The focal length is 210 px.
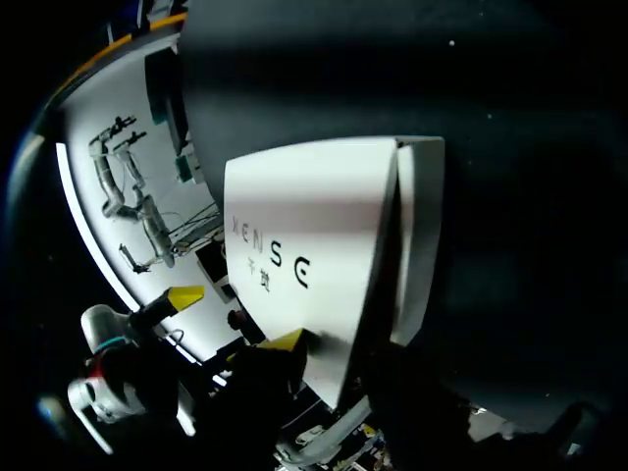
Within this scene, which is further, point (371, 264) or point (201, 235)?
point (201, 235)

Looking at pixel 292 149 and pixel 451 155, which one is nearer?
pixel 451 155

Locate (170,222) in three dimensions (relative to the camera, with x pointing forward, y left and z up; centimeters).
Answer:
(220.2, 217.9, 40.8)

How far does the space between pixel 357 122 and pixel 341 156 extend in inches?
1.90

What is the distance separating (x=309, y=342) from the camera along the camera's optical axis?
12.0 cm

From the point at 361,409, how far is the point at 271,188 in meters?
0.980

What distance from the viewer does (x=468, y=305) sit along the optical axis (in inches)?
4.17

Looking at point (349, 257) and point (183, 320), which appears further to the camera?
point (183, 320)

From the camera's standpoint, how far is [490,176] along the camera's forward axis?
0.064 m

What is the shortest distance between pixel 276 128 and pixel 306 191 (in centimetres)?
11.2

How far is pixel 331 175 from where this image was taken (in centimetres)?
8.0

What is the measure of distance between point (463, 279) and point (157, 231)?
5.599 ft

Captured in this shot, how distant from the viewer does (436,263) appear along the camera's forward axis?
113 mm

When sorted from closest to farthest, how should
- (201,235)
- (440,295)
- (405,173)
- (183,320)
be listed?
(405,173)
(440,295)
(201,235)
(183,320)

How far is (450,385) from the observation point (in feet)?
0.522

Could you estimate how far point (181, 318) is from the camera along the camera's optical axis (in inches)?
103.63

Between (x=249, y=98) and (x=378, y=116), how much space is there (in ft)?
0.519

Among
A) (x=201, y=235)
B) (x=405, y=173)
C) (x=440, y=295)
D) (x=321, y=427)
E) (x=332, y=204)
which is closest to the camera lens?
(x=405, y=173)

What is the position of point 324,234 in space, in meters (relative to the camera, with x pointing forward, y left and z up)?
(0.093, 0.002, 0.008)

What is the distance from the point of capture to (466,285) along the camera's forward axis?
10.1 centimetres

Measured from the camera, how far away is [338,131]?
116 mm

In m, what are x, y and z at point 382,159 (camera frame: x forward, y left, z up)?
(0.061, -0.018, 0.030)

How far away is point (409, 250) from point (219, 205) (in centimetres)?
62.6
